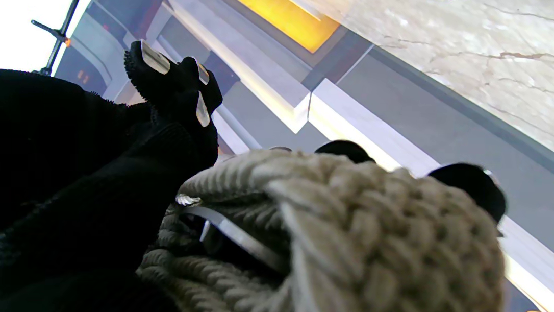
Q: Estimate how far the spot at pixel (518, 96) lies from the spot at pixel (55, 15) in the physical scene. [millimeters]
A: 1117 millimeters
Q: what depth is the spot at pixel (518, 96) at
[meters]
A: 0.258 meters
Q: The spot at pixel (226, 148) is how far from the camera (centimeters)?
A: 51.8 centimeters
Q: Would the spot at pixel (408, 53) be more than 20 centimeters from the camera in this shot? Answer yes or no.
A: Yes
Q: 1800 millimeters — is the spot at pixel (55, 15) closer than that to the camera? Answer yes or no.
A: Yes
